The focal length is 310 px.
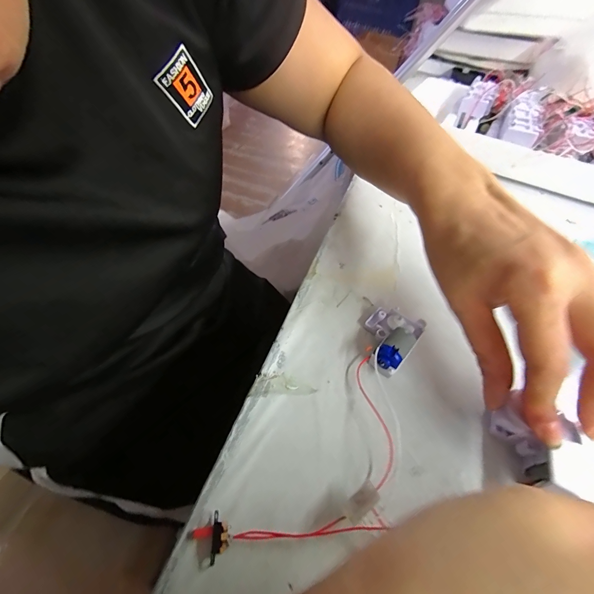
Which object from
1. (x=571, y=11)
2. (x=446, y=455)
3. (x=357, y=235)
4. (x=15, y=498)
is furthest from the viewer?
(x=571, y=11)

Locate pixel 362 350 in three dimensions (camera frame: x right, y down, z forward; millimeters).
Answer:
(45, 37, 211)

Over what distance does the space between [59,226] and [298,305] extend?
152mm

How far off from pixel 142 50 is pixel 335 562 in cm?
29.0

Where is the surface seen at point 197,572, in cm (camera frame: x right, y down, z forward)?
(-4.2, 11.6, 12.9)

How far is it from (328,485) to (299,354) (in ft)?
0.250

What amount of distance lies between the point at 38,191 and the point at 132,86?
8.4cm

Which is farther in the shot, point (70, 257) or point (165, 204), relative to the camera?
point (165, 204)

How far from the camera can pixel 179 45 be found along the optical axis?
0.194 metres

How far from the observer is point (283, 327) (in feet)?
0.709

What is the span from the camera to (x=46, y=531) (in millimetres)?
403

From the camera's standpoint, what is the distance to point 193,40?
0.197 m

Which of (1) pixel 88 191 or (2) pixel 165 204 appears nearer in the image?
(1) pixel 88 191

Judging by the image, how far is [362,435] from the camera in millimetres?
173

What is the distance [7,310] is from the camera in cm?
15.5

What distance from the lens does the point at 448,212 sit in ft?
0.609

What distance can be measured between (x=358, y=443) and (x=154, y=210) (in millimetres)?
194

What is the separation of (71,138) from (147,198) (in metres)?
0.047

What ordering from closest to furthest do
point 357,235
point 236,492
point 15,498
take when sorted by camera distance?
point 236,492, point 357,235, point 15,498

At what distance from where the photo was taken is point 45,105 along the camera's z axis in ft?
0.511

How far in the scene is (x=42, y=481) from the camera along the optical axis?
0.306m

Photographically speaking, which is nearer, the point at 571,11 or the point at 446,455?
the point at 446,455

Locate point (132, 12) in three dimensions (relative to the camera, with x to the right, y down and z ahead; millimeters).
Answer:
(-92, -158, 171)
